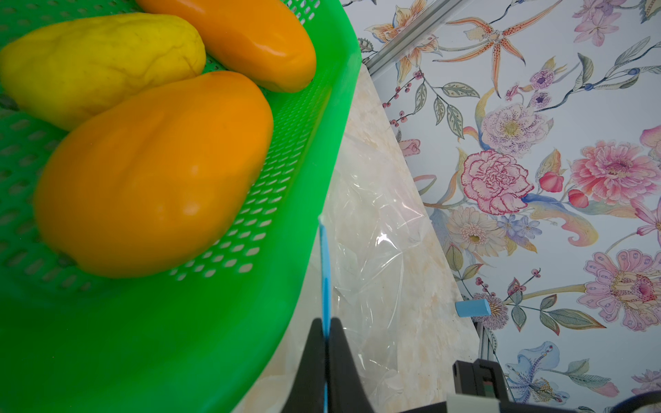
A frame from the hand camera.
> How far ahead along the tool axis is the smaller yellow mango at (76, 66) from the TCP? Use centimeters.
That'd be 4.9 centimeters.
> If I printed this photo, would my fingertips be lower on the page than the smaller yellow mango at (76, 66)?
Yes.
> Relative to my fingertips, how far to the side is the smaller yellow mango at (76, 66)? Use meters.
Roughly 0.106 meters to the left for the smaller yellow mango at (76, 66).
